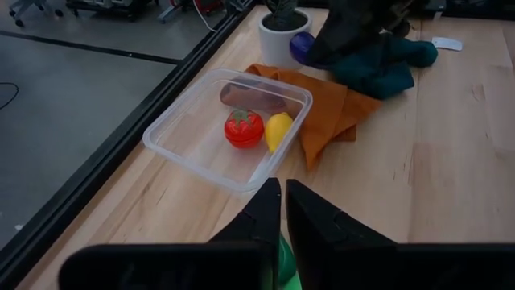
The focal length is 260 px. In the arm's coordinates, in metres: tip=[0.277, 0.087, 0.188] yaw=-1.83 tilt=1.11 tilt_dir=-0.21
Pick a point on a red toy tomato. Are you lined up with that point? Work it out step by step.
Red toy tomato: at (244, 128)
Spot straight below the gripper: below the picture
Offset right in the picture ≈ -0.042 m
Offset up in the picture ≈ 0.190 m
Picture right, in the arm's axes = (cos(yaw), sin(yaw)) = (cos(-1.83), sin(-1.83)) = (-0.256, -0.967)
Picture up, in the arm's axes = (-sin(yaw), cos(yaw)) = (0.967, -0.256)
Move = offset right × picture right + offset up × picture up = -0.042 × (-0.256, -0.967) + 0.190 × (0.967, -0.256) = (0.194, -0.008) m
New position = tip + move = (0.277, 0.087) + (0.194, -0.008) = (0.471, 0.079) m
Length of the move = √(0.194² + (-0.008)²) = 0.194 m
Lined up (within 0.02 m)? 0.194 ≥ 0.02, so no
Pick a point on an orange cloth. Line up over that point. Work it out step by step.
Orange cloth: at (334, 109)
Spot straight below the gripper: below the picture
Offset right in the picture ≈ 0.075 m
Offset up in the picture ≈ 0.208 m
Picture right, in the arm's axes = (cos(yaw), sin(yaw)) = (cos(-1.83), sin(-1.83)) = (-0.256, -0.967)
Picture up, in the arm's axes = (-sin(yaw), cos(yaw)) = (0.967, -0.256)
Move = offset right × picture right + offset up × picture up = 0.075 × (-0.256, -0.967) + 0.208 × (0.967, -0.256) = (0.182, -0.126) m
New position = tip + move = (0.277, 0.087) + (0.182, -0.126) = (0.459, -0.039) m
Length of the move = √(0.182² + (-0.126)²) = 0.221 m
Lined up before moving (within 0.02 m)? 0.221 ≥ 0.02, so no
